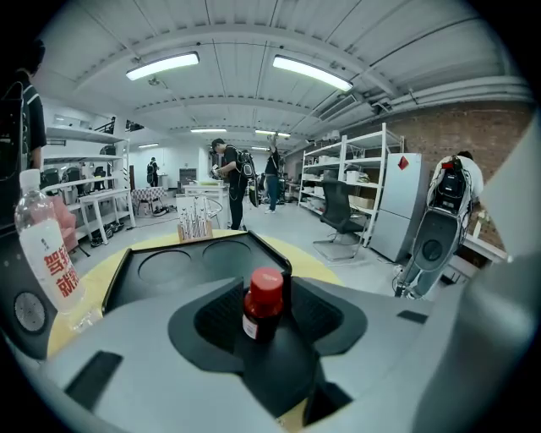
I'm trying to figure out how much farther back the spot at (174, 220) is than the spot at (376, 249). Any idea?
about 0.66 metres
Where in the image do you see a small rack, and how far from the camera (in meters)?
(193, 226), 0.35 metres
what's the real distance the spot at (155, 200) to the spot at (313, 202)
about 4.26 metres
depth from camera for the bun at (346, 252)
not found
